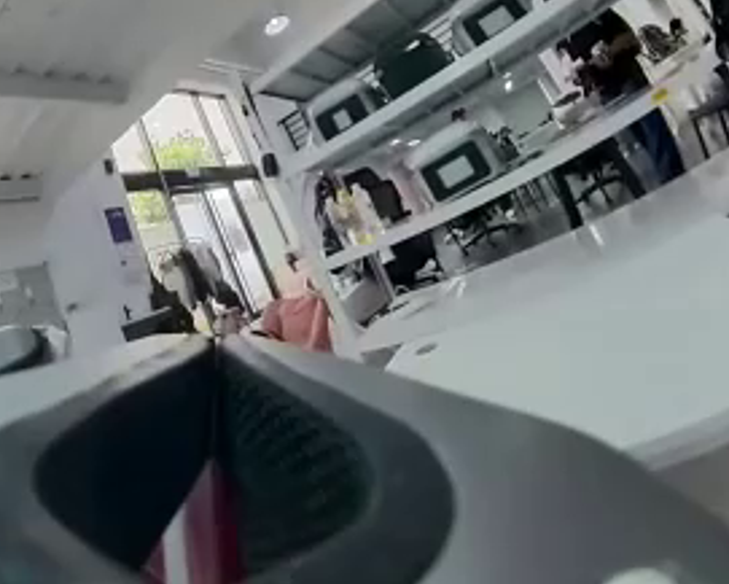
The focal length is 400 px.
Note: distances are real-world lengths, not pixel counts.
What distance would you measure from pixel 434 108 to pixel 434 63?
39.4 cm

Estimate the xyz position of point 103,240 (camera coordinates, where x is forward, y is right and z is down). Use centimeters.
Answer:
(404.9, -293.2, -41.9)

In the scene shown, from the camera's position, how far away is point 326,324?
2360 millimetres

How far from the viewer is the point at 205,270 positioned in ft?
17.302

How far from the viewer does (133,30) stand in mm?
1979

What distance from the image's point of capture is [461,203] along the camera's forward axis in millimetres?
1480

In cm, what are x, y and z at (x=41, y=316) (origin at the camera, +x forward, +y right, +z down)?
(311.8, -288.2, 45.2)

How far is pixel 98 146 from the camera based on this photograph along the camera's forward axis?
2920 mm

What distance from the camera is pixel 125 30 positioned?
6.351 ft

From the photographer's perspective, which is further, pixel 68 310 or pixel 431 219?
pixel 68 310

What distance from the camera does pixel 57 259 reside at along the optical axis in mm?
3495

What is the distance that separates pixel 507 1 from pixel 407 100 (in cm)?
55.9

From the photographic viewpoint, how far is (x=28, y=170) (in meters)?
3.083

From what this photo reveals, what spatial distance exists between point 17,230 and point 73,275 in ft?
2.576

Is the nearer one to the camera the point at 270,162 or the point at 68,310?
the point at 270,162

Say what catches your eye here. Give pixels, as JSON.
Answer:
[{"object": "cloth", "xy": [189, 582]}]

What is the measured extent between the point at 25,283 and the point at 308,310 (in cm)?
275.3

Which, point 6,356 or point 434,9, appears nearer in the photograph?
point 6,356
